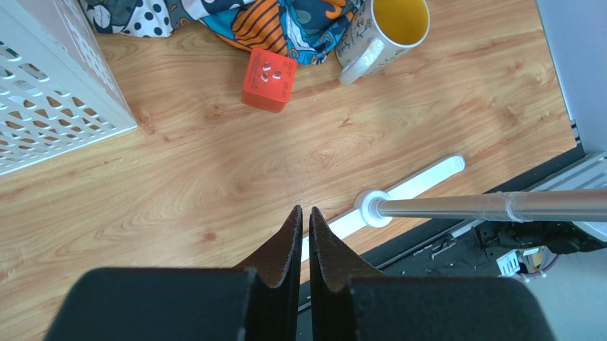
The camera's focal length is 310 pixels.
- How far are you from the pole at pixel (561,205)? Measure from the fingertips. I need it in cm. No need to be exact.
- I estimate 18 centimeters.
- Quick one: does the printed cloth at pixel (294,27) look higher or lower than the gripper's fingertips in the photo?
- The printed cloth at pixel (294,27) is higher in the photo.
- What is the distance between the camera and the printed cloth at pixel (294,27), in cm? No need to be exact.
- The camera is 41 centimeters from the printed cloth at pixel (294,27).
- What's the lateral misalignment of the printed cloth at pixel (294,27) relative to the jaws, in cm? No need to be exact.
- 2 centimeters left to line up with the printed cloth at pixel (294,27).
